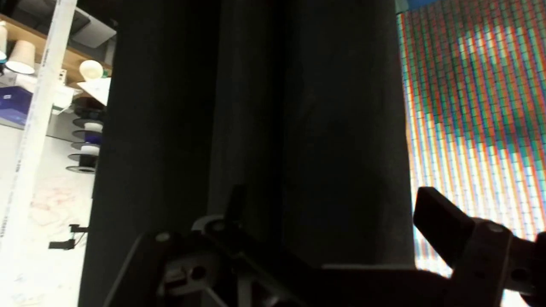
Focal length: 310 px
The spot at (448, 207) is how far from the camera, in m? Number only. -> 0.133
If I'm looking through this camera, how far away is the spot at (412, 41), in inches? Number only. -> 69.2
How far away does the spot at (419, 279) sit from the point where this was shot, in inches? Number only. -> 3.6
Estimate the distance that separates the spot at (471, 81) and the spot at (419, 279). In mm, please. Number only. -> 1764
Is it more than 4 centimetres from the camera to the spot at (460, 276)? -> yes
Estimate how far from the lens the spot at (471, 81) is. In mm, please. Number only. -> 1539
